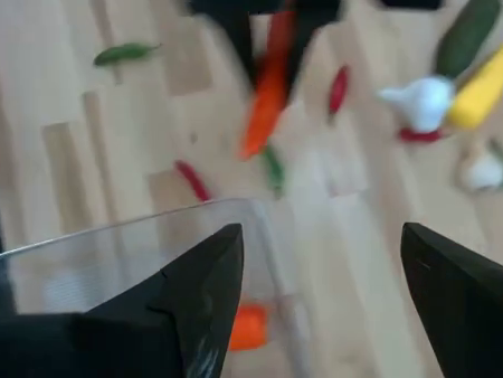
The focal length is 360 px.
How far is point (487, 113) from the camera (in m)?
0.411
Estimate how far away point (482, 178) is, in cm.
36.5
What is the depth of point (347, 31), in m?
0.406
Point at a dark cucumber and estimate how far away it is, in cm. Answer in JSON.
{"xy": [470, 30], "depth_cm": 38.9}
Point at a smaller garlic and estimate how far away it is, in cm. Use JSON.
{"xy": [423, 100], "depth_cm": 35.1}
